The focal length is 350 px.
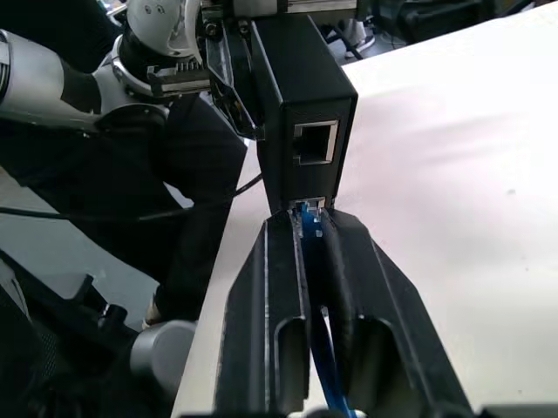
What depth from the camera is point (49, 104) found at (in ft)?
0.870

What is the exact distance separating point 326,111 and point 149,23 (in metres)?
0.210

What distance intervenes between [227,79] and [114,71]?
8.69 inches

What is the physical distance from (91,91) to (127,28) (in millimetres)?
66

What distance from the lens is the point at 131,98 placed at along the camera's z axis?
0.292m

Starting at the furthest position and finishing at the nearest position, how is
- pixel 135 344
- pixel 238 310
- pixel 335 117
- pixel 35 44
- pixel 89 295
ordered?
pixel 89 295
pixel 135 344
pixel 35 44
pixel 335 117
pixel 238 310

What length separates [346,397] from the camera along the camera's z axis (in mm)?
68

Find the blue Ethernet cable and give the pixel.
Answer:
(308, 219)

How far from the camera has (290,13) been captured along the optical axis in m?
0.111

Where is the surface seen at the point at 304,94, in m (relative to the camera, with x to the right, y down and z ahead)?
(0.008, -0.029, 0.087)

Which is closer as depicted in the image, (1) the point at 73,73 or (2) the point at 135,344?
(1) the point at 73,73

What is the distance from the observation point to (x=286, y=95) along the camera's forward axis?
8.7 centimetres

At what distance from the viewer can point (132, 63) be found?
0.269 meters

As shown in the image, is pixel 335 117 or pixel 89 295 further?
pixel 89 295

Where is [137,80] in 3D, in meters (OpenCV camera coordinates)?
(-0.112, -0.105, 0.279)

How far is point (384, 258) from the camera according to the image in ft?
0.232

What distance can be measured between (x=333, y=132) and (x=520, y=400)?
0.156m

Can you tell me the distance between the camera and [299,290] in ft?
0.206
